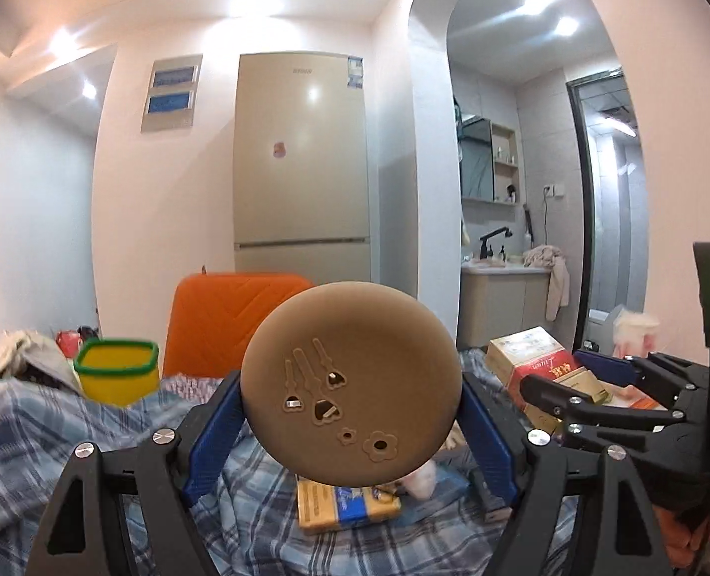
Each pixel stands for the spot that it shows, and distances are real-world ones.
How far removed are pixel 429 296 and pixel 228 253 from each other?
40.55 inches

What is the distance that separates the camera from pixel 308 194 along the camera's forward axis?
3.577 ft

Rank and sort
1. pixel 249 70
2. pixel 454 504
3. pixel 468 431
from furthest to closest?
pixel 249 70, pixel 454 504, pixel 468 431

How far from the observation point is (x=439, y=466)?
0.266 meters

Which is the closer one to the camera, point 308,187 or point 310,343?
point 310,343

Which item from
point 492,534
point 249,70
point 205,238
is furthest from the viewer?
point 205,238

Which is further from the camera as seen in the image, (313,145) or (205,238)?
(205,238)

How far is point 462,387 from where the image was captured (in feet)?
0.329

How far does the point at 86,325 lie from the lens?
2.168 meters

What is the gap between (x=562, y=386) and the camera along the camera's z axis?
0.140m

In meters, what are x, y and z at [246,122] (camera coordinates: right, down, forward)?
(-0.401, -0.619, 0.975)

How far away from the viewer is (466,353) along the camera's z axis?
1.922ft

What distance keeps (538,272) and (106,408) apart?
1.910 meters

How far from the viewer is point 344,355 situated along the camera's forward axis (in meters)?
0.095

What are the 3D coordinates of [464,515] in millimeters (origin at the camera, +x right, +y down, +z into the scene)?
(102, 210, 212)

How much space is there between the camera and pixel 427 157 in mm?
1292

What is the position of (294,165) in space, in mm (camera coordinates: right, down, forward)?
(-222, -453, 1058)

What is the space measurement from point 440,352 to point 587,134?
2.558 metres

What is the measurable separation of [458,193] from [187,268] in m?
1.417

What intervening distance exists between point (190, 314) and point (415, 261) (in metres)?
1.020

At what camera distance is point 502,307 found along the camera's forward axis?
1.528 meters

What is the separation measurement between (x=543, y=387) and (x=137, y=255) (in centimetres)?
176.5

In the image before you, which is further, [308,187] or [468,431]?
[308,187]
